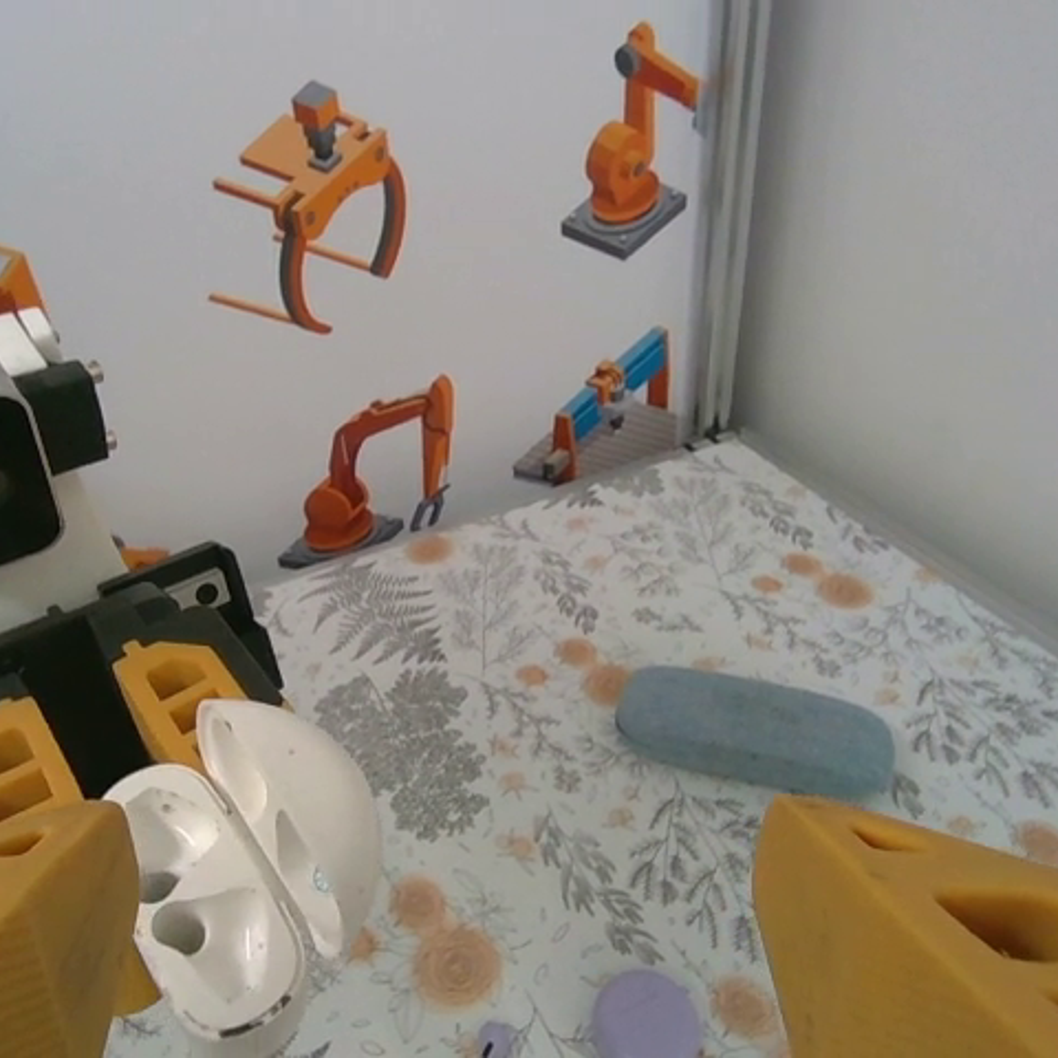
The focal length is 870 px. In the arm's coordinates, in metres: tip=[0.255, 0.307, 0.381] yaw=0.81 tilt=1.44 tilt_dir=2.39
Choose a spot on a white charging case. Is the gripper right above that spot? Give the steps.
White charging case: pixel (254, 849)
Going straight down, the gripper lands: below the image
Gap right in the image ~ -0.034 m
Gap up in the image ~ 0.028 m
Image right, in the arm's axes = (cos(yaw), sin(yaw)) = (cos(0.81), sin(0.81)) = (0.689, 0.724)
Image up, in the arm's axes = (-sin(yaw), cos(yaw)) = (-0.724, 0.689)
Move = gap right * image right + gap up * image up = -0.034 * (0.689, 0.724) + 0.028 * (-0.724, 0.689) = (-0.044, -0.005) m
New position = tip + move = (0.255, 0.307) + (-0.044, -0.005) = (0.211, 0.302) m
Distance to move = sqrt((-0.044)**2 + (-0.005)**2) = 0.044 m
Lined up (within 0.02 m)? 0.044 >= 0.02, so no
